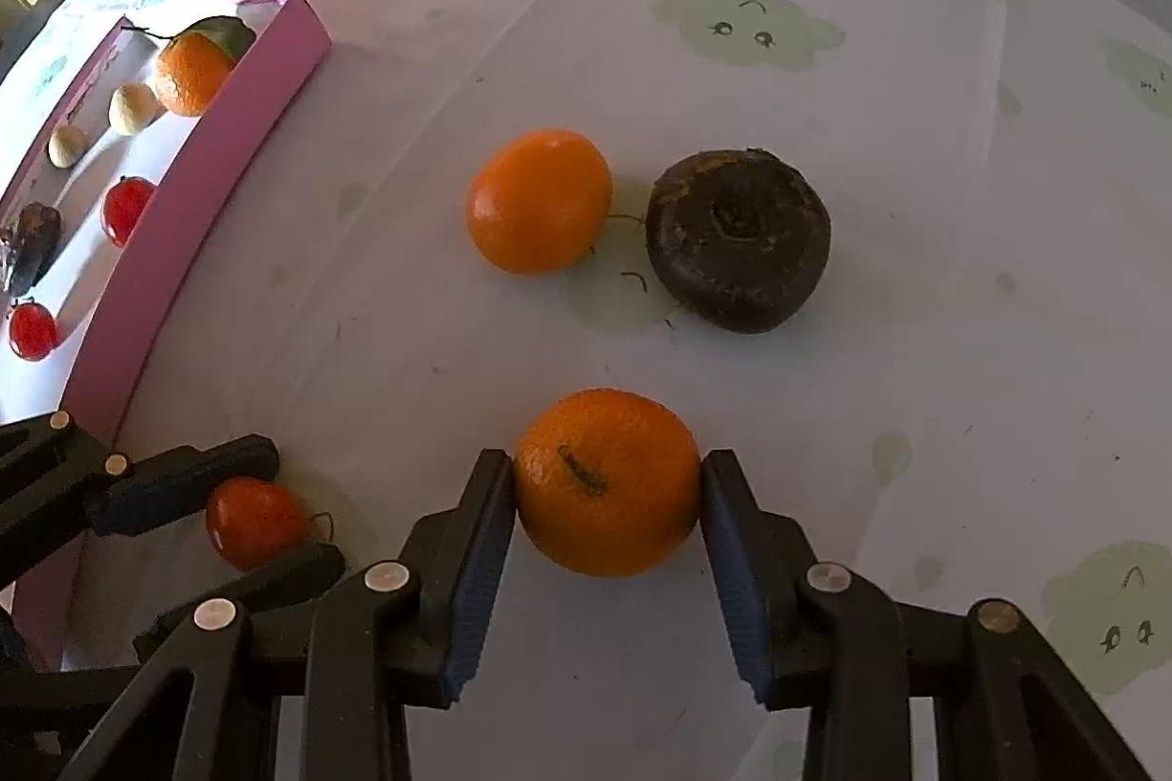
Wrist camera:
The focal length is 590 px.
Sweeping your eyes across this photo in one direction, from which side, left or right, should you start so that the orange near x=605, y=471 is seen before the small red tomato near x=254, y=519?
right
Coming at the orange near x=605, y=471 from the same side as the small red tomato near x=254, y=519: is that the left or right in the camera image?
left
